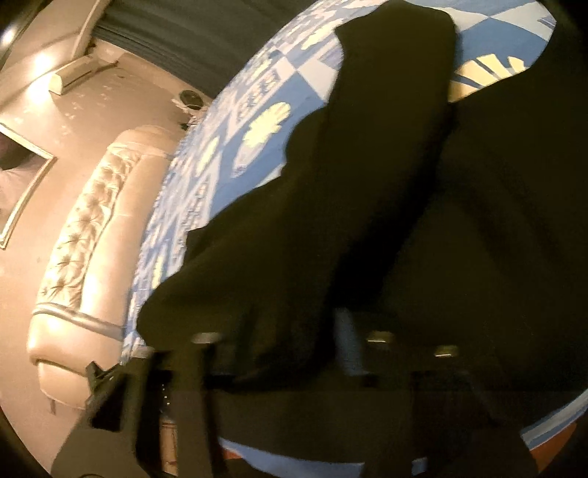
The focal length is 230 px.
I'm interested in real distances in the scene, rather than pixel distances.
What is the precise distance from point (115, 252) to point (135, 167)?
0.664 m

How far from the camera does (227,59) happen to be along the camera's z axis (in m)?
2.039

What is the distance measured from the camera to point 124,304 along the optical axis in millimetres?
801

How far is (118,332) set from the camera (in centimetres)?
70.5

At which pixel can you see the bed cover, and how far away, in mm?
[257,121], 341 mm

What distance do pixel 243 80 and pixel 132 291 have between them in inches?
41.02

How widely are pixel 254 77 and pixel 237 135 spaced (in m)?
0.365

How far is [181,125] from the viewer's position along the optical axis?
66.32 inches

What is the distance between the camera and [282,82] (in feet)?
1.113

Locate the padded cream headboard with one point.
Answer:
(84, 228)

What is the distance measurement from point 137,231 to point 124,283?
1.037 feet

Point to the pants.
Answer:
[368, 184]

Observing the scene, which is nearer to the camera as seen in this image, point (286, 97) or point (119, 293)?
point (286, 97)

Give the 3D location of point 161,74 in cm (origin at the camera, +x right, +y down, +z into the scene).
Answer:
(-177.3, -217.2, 203.4)

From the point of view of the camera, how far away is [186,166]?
32.44 inches

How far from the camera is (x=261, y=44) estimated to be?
1929mm

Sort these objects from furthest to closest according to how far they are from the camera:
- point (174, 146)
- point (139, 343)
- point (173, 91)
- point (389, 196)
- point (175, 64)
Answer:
point (173, 91), point (175, 64), point (174, 146), point (139, 343), point (389, 196)

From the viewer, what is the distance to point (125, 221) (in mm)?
1006

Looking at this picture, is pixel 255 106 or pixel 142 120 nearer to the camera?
pixel 255 106

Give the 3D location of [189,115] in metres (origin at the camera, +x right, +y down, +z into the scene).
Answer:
(-1.238, -1.435, 2.195)
